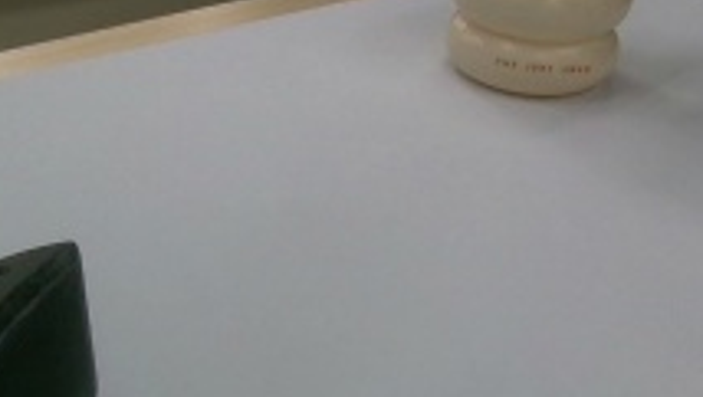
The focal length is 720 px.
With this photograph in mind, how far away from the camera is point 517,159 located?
13.72 inches

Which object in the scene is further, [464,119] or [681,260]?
[464,119]

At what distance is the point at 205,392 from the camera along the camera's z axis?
0.22m

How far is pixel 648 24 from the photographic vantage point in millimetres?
525

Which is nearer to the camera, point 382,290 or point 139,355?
point 139,355

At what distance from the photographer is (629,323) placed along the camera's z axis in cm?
25.1

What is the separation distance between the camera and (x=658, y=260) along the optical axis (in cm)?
28.4

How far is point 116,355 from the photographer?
0.755ft

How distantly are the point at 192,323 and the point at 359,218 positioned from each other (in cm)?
8.9

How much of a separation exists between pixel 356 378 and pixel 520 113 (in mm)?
218

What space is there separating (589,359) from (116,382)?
0.15 m

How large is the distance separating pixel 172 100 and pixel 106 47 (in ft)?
0.47

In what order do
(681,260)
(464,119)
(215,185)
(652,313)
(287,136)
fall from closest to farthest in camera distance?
(652,313), (681,260), (215,185), (287,136), (464,119)

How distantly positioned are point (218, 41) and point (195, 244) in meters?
0.22

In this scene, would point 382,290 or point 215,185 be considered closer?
point 382,290

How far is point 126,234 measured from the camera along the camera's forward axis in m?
0.29

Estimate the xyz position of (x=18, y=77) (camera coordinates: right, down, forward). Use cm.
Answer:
(-18.9, -6.9, 40.7)

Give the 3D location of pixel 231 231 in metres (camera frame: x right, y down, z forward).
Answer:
(-0.049, 0.014, 0.290)

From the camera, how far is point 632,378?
0.23m

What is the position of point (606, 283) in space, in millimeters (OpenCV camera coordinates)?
(97, 33, 270)

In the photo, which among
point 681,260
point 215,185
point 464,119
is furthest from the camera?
point 464,119

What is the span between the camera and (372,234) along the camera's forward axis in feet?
0.96

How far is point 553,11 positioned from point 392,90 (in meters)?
0.10
